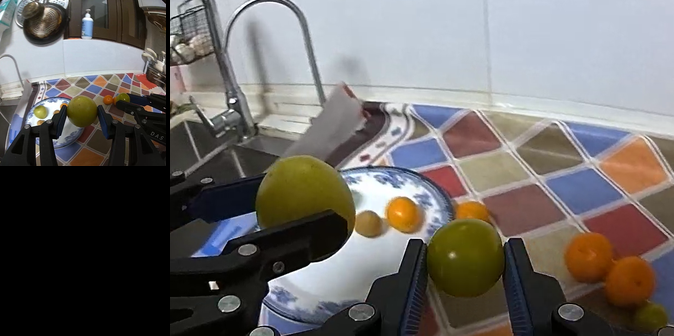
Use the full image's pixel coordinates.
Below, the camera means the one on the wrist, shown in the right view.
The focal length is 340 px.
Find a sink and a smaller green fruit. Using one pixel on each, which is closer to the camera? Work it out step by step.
Sink: pixel (186, 148), depth ~ 61.2 cm
Smaller green fruit: pixel (466, 257), depth ~ 11.0 cm
Compare the depths: 11.0 < 61.2
Closer: smaller green fruit
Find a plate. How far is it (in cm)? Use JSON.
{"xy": [438, 203], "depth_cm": 34.6}
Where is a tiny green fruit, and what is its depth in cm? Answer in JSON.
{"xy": [651, 315], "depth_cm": 19.9}
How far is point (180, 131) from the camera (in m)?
0.71
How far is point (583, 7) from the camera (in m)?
0.35
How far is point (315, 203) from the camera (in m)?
0.14
